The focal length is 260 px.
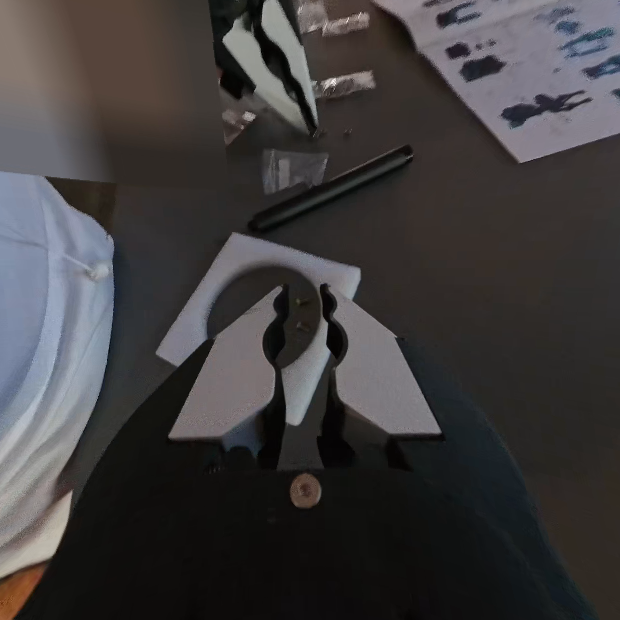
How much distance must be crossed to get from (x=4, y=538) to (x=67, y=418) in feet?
0.23

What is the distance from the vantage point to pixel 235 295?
0.22 meters

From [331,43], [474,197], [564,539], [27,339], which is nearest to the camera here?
[564,539]

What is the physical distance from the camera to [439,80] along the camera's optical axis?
28.9 cm

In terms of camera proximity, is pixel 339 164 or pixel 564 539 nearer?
pixel 564 539

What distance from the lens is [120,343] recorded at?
217 mm

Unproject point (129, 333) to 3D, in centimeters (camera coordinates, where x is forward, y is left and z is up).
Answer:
(22.0, 15.2, -2.0)

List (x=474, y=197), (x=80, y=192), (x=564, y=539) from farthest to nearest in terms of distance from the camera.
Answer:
(x=80, y=192) → (x=474, y=197) → (x=564, y=539)

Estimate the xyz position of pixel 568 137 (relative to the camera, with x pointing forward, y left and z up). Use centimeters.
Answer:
(22.9, -22.8, 15.1)

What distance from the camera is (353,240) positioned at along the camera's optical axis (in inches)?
8.74

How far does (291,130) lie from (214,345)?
296mm

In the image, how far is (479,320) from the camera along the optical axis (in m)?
0.18

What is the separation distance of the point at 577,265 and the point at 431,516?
22.6 centimetres

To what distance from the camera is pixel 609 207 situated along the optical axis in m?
0.20

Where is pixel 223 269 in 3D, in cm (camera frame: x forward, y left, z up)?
(21.7, 7.2, 3.4)

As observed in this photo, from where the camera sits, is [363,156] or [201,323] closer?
[201,323]

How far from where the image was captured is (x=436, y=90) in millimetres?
284

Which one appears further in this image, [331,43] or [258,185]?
[331,43]

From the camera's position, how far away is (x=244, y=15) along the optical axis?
0.23 metres

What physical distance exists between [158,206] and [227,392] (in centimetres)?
28.1

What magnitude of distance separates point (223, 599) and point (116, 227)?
33.2 cm

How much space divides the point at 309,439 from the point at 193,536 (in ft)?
0.43

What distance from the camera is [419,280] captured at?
198mm
